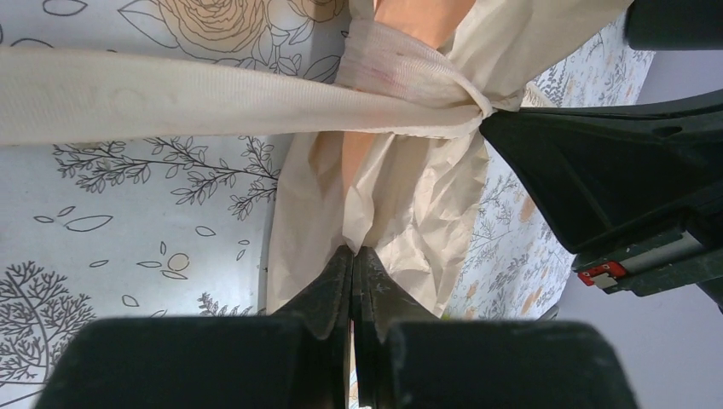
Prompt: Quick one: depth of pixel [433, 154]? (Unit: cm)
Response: 15.9cm

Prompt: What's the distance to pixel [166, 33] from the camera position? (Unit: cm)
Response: 10.5cm

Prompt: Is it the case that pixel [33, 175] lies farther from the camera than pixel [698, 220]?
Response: no

